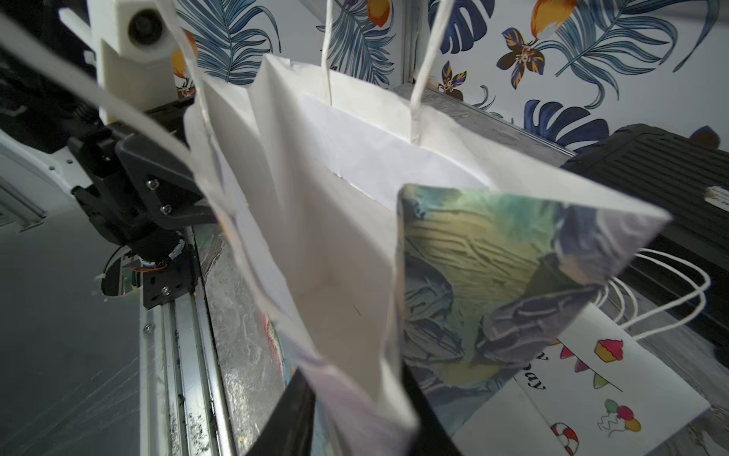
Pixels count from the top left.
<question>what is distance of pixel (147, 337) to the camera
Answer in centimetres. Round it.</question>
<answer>about 36cm</answer>
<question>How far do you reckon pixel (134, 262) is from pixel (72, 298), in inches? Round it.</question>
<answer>about 4in</answer>
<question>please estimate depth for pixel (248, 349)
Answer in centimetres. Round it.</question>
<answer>about 34cm</answer>
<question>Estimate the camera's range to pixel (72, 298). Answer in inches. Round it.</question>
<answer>about 16in</answer>
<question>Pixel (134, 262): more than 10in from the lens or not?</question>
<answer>yes</answer>
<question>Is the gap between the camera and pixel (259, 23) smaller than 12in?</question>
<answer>no</answer>
